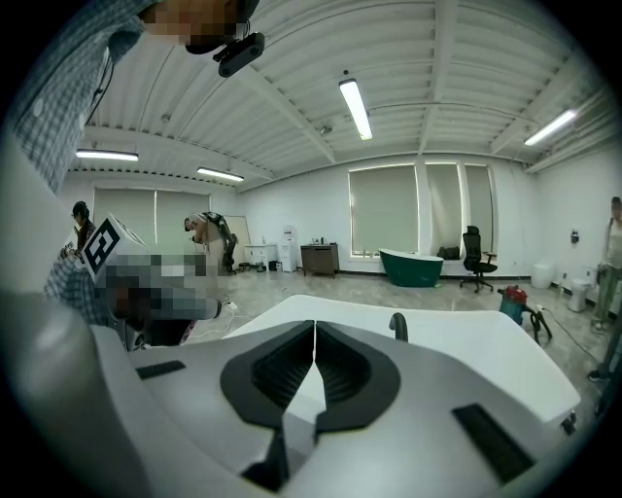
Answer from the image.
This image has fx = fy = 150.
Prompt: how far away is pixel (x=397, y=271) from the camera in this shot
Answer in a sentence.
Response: The image puts pixel (x=397, y=271) at a depth of 8.3 ft.

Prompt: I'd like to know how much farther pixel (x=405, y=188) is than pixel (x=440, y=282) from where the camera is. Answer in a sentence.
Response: Relative to pixel (x=440, y=282), pixel (x=405, y=188) is further back by 1.5 ft.

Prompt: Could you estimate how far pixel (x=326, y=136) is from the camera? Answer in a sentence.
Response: The distance from the camera to pixel (x=326, y=136) is 7.9 ft.

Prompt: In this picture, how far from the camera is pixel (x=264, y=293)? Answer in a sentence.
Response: Measured from the camera, pixel (x=264, y=293) is 8.6 ft away.

